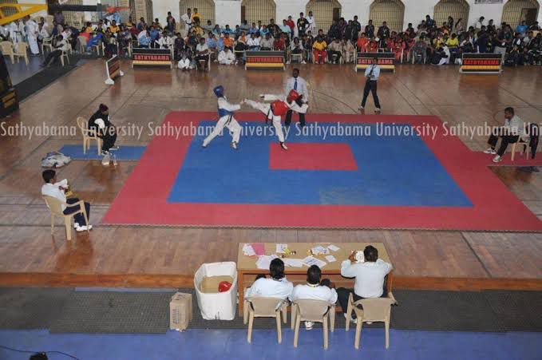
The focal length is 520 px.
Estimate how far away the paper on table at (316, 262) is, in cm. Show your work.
Endpoints: (303, 260), (326, 262)
True size ≈ 28.1 cm
Apparent size = sqrt((326 - 303)^2 + (262 - 260)^2) = 23 px
Distance = focal length * true size / apparent size = 520 * 28.1 / 23 = 635.3 cm
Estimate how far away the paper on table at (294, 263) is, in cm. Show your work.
Endpoints: (284, 262), (303, 263)
True size ≈ 24.0 cm
Apparent size = sqrt((303 - 284)^2 + (263 - 262)^2) = 19 px
Distance = focal length * true size / apparent size = 520 * 24.0 / 19 = 656.8 cm
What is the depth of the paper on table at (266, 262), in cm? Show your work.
Endpoints: (258, 256), (278, 256)
True size ≈ 24.9 cm
Apparent size = 278 - 258 = 20 px
Distance = focal length * true size / apparent size = 520 * 24.9 / 20 = 647.4 cm
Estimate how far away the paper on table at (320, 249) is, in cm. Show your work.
Endpoints: (310, 252), (328, 249)
True size ≈ 23.6 cm
Apparent size = sqrt((328 - 310)^2 + (252 - 249)^2) = 18 px
Distance = focal length * true size / apparent size = 520 * 23.6 / 18 = 681.8 cm
